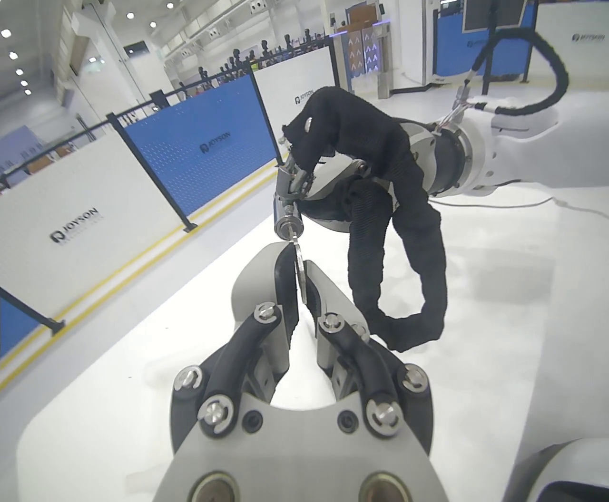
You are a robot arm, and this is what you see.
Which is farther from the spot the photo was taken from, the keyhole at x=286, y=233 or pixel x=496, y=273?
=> pixel x=496, y=273
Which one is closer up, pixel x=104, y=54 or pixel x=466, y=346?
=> pixel x=466, y=346
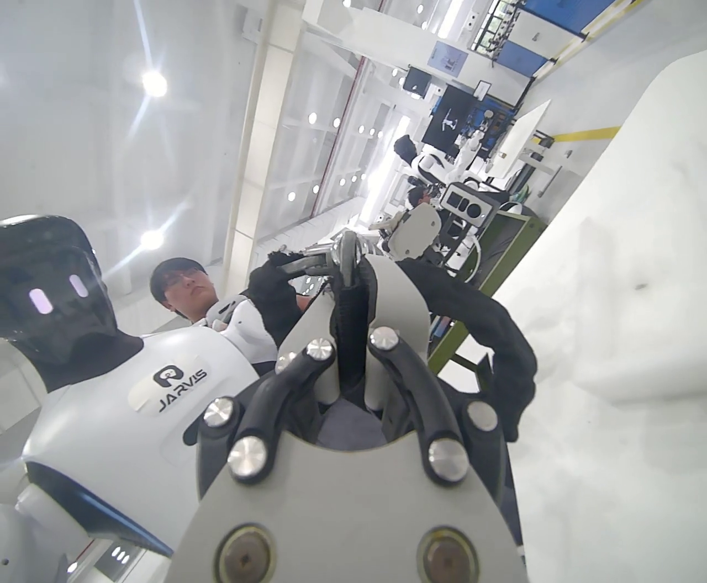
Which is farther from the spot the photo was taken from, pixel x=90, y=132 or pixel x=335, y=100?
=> pixel x=335, y=100
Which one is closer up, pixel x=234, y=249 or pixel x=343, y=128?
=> pixel x=234, y=249
